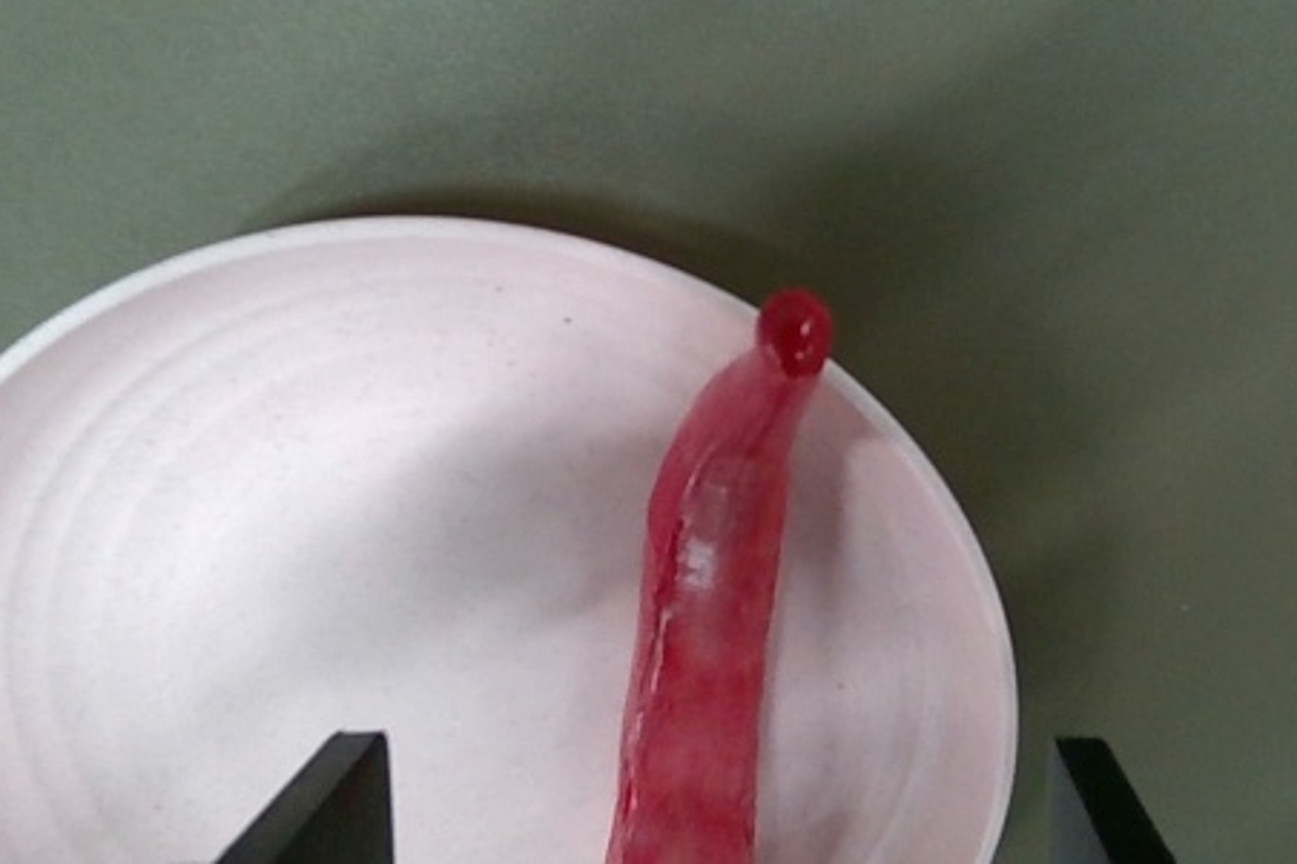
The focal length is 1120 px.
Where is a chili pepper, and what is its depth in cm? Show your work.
Location: (701, 701)
Edge pixels: (638, 642), (769, 660)
Size in the image = sqrt((769 - 638)^2 + (660 - 642)^2) = 132 px
Real size ≈ 2.3 cm
Distance from the camera = focal length * real size / size in the image = 1120 * 2.3 / 132 = 19.5 cm
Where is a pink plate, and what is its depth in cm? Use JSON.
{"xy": [242, 558], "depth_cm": 19.8}
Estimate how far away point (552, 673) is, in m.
0.212
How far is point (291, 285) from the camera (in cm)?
17.4
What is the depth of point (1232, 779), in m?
0.235
